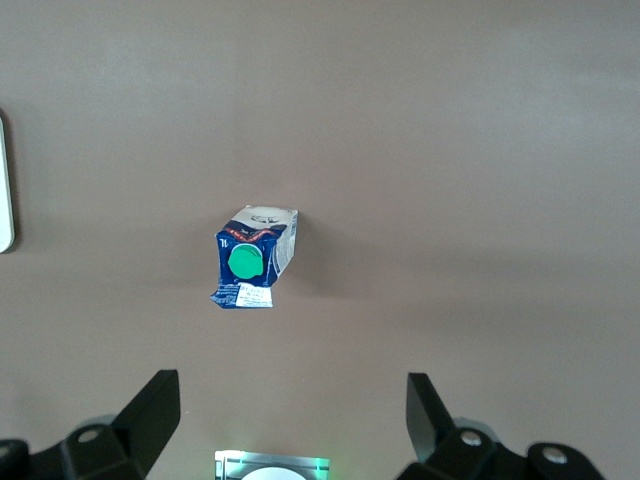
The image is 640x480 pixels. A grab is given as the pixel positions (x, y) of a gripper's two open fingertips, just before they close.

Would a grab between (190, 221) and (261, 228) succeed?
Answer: No

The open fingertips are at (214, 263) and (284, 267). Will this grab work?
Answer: Yes

